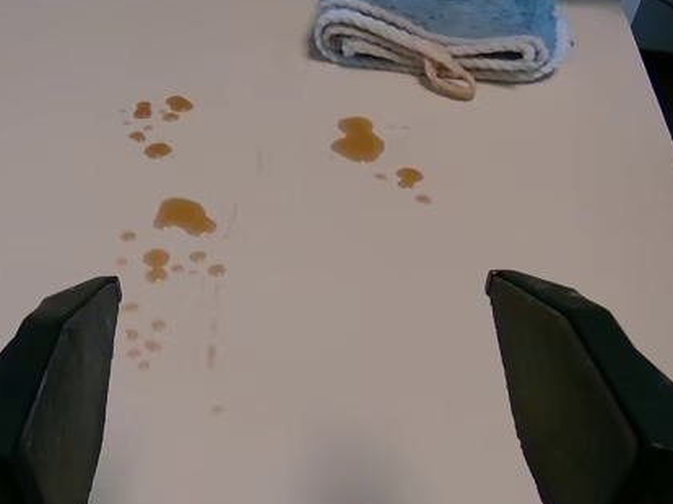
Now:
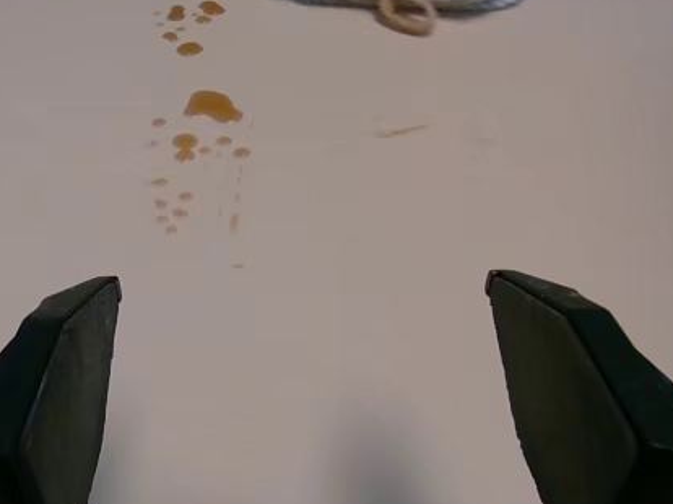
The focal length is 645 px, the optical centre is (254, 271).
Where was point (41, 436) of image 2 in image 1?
on the gripper
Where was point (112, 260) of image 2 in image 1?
hidden
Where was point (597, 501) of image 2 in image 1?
on the gripper
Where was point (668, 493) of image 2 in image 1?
on the gripper
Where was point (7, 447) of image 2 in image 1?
on the gripper
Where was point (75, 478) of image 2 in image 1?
on the gripper
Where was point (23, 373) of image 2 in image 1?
on the gripper
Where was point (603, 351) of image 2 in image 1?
on the gripper
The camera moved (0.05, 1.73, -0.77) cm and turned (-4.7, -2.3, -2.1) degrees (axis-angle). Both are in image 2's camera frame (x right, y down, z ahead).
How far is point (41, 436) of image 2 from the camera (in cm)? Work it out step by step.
Match in image 1: it moves with the camera, so can't triangulate
Estimated depth ≈ 8.2 cm
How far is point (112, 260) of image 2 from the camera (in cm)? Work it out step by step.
Match in image 1: hidden, so can't triangulate
Estimated depth ≈ 25.7 cm
